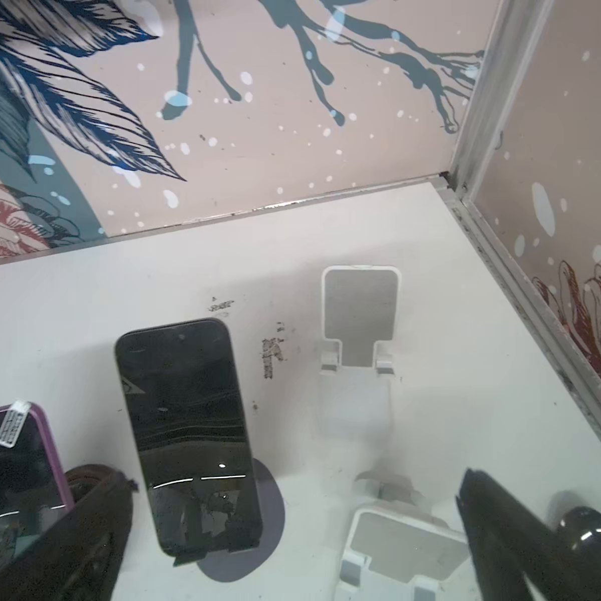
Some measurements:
Since the purple-rimmed phone at (x=1, y=489) won't move, the black phone at (x=175, y=361) must go to the left in the image to meet it.
Looking at the image, the purple-rimmed phone at (x=1, y=489) is positioned relative to the black phone at (x=175, y=361) in this vertical direction: down.
